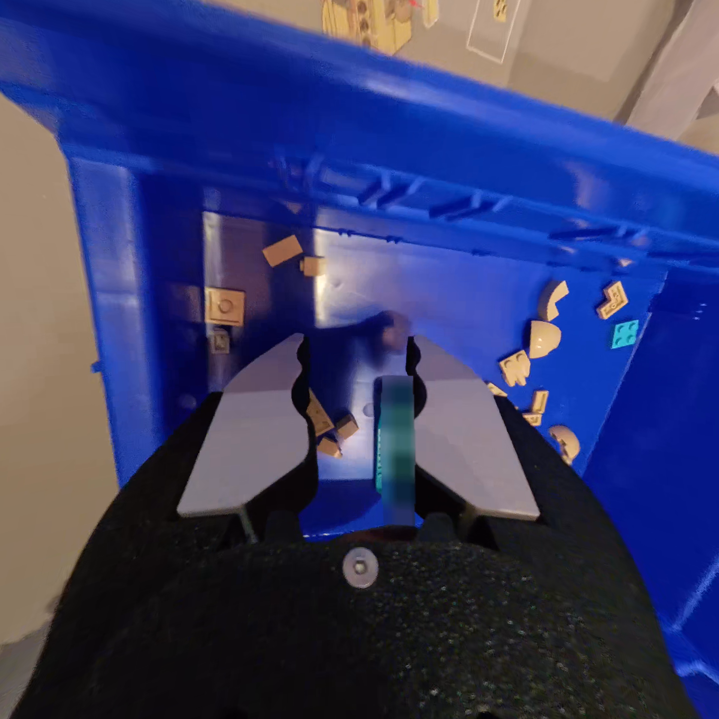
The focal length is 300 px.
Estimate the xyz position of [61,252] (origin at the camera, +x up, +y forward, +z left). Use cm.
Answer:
(4.4, 12.3, 12.1)

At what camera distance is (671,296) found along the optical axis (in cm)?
18.1

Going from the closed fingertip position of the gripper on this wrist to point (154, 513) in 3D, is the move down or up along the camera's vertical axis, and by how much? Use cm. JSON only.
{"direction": "down", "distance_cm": 4.0}

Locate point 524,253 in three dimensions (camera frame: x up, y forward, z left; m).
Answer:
(0.050, 0.142, -0.077)

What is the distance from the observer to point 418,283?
154 mm

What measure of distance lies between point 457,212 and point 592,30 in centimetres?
13.9

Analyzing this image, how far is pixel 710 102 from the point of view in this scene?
15.4 centimetres

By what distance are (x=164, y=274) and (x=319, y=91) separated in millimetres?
81

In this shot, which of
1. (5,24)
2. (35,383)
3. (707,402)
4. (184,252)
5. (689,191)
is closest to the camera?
(5,24)

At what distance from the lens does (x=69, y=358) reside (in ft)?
0.447

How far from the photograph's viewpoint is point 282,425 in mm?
81

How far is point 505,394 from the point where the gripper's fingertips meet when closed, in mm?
105

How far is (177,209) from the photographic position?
10.3 cm

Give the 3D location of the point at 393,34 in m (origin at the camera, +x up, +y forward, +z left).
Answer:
(0.128, 0.118, -0.013)

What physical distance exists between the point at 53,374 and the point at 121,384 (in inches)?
2.99

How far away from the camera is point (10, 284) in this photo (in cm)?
12.3

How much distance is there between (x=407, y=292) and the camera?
0.508ft

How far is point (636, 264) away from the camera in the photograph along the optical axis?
0.486 feet

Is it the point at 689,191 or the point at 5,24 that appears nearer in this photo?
the point at 5,24

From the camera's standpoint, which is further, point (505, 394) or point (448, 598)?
point (505, 394)

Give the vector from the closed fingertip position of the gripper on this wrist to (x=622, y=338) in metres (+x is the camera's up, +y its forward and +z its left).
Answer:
(0.004, 0.045, -0.165)

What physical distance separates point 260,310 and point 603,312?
0.194 m

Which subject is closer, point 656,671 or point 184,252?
point 656,671

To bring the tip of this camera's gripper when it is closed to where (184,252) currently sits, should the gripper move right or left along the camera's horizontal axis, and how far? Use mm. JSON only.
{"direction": "left", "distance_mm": 65}

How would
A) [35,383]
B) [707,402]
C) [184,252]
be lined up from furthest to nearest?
[707,402]
[35,383]
[184,252]

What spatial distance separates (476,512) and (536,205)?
0.239ft

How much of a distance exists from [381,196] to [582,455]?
24.3cm
